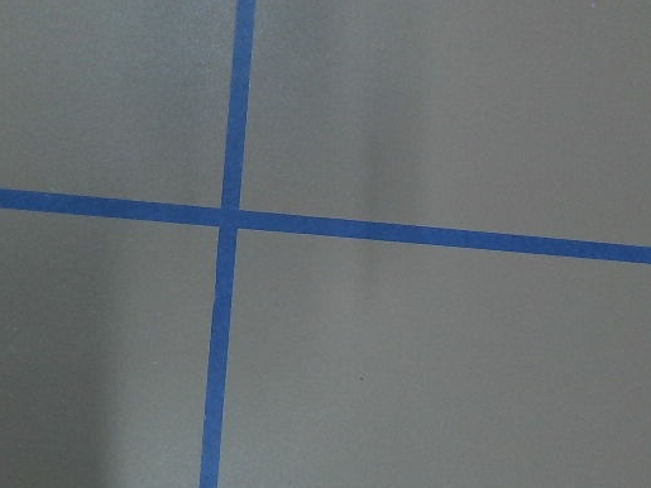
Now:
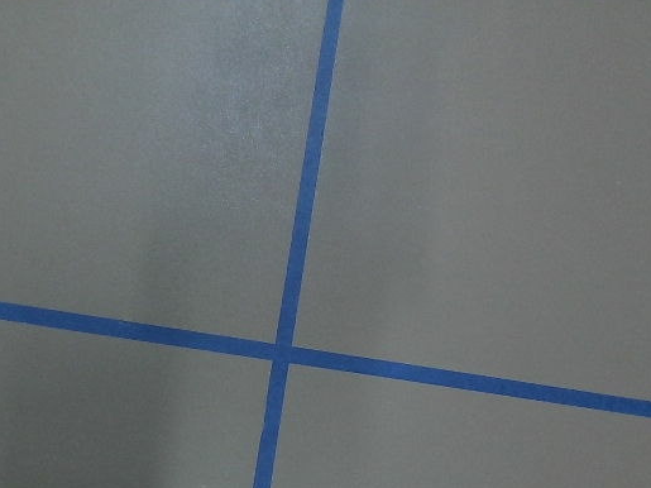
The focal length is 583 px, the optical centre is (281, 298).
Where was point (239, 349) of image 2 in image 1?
[182, 216]
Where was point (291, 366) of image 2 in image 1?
[240, 231]
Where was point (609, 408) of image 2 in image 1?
[582, 255]
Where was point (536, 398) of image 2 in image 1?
[505, 249]
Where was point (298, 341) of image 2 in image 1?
[246, 205]
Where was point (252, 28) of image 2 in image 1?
out of view
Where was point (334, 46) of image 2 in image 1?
out of view
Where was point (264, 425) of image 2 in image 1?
[216, 295]
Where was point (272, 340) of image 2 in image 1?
[217, 205]
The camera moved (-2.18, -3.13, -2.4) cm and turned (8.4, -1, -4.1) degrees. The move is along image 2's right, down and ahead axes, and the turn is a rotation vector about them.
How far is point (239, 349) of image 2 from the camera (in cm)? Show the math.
Same point in image 1: (182, 216)
Lens distortion: small
Corrected for the turn = (182, 216) rotated by (-8.4, 1, 4.1) degrees = (196, 296)
Shift in y = 296 - 349 = -53 px
Pixels from centre = 296 - 298 = -2 px
Depth = (focal length × move down - pixels from centre × move ahead) / shift = (583 × (-3.13) - (-2) × (-2.4)) / (-53) = (-1824.79 - 4.8) / (-53) = -1829.59 / (-53) = 34.5 cm
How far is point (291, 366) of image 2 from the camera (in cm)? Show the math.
Same point in image 1: (240, 231)
Lens distortion: small
Corrected for the turn = (240, 231) rotated by (-8.4, 1, 4.1) degrees = (252, 314)
Shift in y = 314 - 366 = -52 px
Pixels from centre = 314 - 298 = 16 px
Depth = (focal length × move down - pixels from centre × move ahead) / shift = (583 × (-3.13) - 16 × (-2.4)) / (-52) = (-1824.79 - (-38.4)) / (-52) = -1786.39 / (-52) = 34.4 cm
